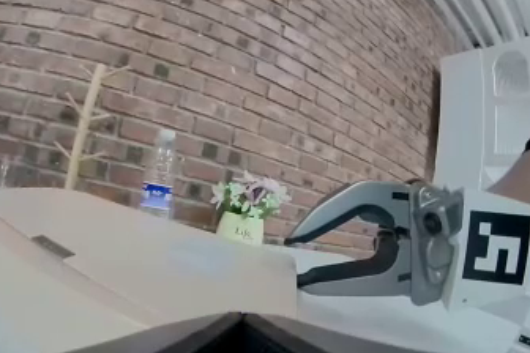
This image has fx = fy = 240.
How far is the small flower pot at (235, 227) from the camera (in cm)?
60.8
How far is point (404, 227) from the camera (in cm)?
18.0
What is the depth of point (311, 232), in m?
0.20
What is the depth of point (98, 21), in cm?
48.4
